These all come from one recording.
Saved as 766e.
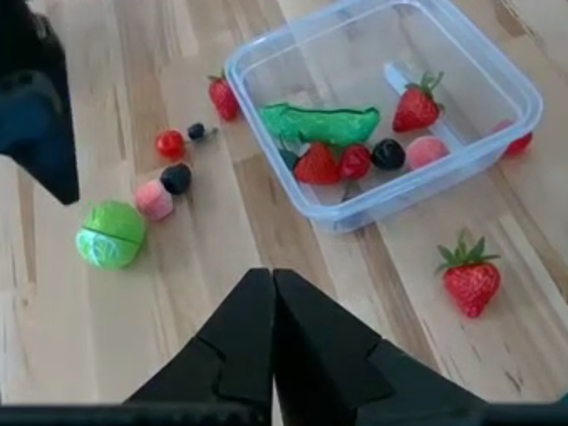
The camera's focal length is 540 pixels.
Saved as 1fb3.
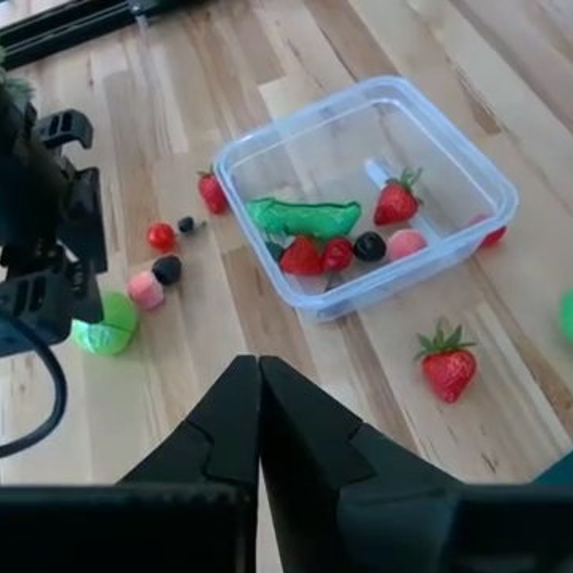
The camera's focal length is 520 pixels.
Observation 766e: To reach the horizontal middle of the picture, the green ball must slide right.
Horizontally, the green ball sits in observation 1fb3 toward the left.
